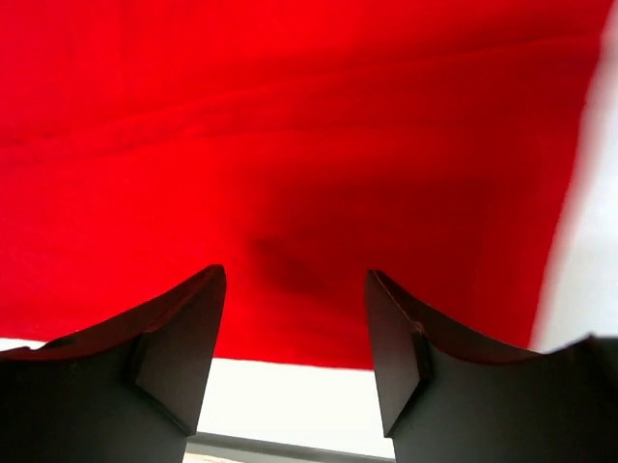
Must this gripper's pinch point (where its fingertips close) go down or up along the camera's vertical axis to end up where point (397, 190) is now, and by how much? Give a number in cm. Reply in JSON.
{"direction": "up", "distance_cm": 3.4}

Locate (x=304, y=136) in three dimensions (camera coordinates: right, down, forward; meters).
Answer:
(-0.002, -0.037, 0.139)

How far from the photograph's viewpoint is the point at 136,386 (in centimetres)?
7.6

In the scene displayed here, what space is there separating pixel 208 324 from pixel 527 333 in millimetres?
138

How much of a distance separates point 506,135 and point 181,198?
0.130 meters

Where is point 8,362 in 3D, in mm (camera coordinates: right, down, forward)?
(-35, 15, 44)

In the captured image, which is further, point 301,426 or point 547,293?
point 301,426

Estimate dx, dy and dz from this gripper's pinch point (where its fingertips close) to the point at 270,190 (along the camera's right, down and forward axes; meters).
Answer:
(-0.009, -0.036, 0.006)

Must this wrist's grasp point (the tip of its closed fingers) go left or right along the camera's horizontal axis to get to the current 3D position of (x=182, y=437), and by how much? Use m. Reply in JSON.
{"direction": "left", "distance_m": 0.029}

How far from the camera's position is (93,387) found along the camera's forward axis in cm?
6.1

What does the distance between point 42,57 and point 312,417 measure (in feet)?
0.781

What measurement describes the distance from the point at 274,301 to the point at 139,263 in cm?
7.4

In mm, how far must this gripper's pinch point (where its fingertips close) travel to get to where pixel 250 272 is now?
41

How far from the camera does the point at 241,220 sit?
0.167 meters

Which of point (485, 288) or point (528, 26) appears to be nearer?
point (528, 26)

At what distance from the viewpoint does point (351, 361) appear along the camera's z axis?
0.672ft

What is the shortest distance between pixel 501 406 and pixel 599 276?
12.5 cm

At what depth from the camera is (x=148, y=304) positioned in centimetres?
10.3

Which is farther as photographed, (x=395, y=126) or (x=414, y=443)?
(x=395, y=126)

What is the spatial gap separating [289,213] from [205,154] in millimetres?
41

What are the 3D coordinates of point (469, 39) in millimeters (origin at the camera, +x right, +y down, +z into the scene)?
(48, -59, 111)

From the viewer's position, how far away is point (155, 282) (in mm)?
203

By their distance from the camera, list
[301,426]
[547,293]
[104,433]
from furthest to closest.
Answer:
1. [301,426]
2. [547,293]
3. [104,433]

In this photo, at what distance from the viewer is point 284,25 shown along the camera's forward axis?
0.119 meters

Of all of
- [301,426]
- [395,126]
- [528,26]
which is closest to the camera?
[528,26]

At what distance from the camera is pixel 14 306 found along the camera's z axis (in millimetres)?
248

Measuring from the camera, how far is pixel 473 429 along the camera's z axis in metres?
0.060
